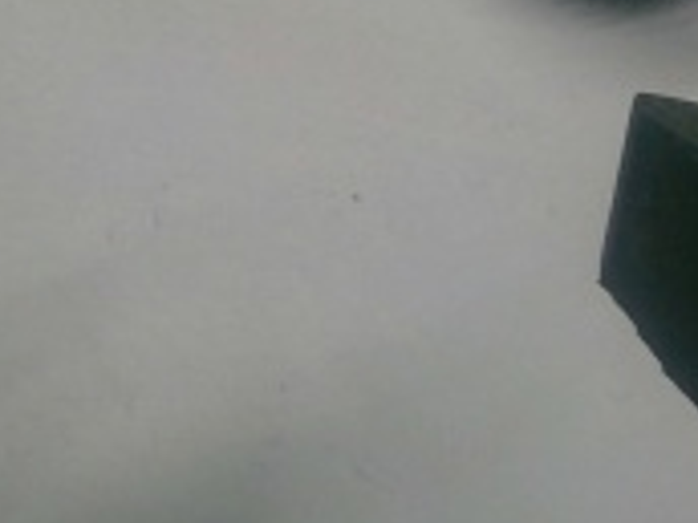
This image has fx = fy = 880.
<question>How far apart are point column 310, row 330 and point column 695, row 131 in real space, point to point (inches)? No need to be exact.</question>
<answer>Close to 3 in.</answer>
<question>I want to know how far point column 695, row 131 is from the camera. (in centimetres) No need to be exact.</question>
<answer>I'd estimate 9 cm.</answer>
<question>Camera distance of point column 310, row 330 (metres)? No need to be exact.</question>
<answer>Looks like 0.16 m.</answer>
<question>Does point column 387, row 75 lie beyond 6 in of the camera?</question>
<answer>Yes</answer>
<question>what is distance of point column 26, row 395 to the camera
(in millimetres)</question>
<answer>Maybe 139 mm.</answer>
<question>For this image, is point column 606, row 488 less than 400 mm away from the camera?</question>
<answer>Yes</answer>
